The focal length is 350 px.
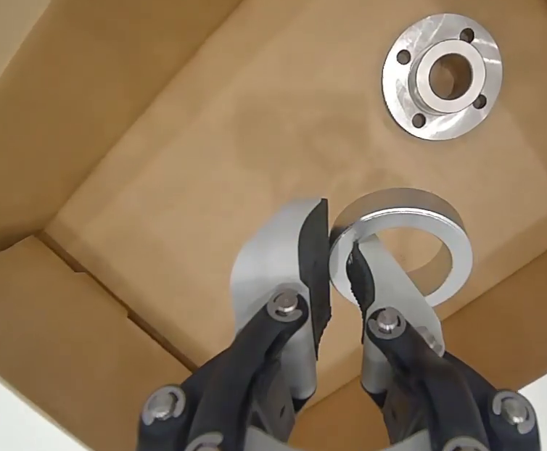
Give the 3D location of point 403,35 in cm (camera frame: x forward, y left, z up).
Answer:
(15.0, -5.8, 8.7)

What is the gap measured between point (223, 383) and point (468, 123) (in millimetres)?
155

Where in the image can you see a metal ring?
(402, 205)

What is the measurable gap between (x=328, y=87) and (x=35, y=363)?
0.21 m

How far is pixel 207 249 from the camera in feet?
0.70

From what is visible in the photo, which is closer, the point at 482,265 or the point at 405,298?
the point at 405,298

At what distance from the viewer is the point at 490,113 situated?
155 millimetres

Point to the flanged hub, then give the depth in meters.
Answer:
(442, 85), 0.153 meters

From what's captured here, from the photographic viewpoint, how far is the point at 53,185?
20.8 cm

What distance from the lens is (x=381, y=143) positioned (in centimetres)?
17.3

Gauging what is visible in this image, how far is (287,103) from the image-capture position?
7.06 inches

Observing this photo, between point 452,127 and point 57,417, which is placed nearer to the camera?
point 452,127

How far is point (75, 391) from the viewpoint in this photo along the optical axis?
19.8 centimetres

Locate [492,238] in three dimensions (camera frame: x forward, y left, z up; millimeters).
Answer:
(172, -119, -7)

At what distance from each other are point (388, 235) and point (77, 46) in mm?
164

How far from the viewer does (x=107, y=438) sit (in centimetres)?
19.4

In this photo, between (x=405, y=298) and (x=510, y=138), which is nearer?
(x=405, y=298)

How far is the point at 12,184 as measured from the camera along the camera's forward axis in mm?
190

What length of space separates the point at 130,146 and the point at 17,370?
0.423ft
